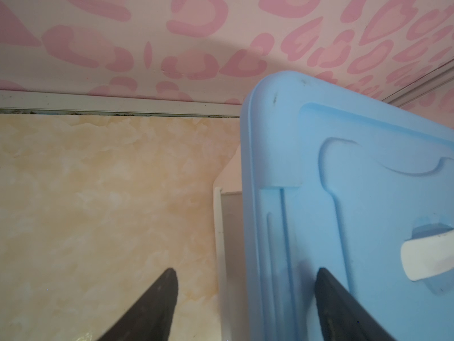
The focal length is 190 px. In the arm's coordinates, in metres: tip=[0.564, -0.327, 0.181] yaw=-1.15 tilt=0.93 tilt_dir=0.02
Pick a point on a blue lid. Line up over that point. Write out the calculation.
Blue lid: pixel (392, 191)
Going straight down, the gripper lands at: (241, 280)
Offset right in the image ≈ 0.129 m
Offset up in the image ≈ 0.053 m
Image right, in the arm's axes = (cos(yaw), sin(yaw)) = (cos(-1.15), sin(-1.15)) = (0.408, -0.913)
Image up, in the arm's axes = (-sin(yaw), cos(yaw)) = (0.913, 0.408)
Move = offset right × image right + offset up × image up = 0.129 × (0.408, -0.913) + 0.053 × (0.913, 0.408) = (0.101, -0.096) m
New position = tip + move = (0.564, -0.327) + (0.101, -0.096) = (0.665, -0.423) m
Distance to move = √(0.101² + (-0.096)²) = 0.139 m
Lined up already (within 0.02 m)? 0.139 ≥ 0.02, so no
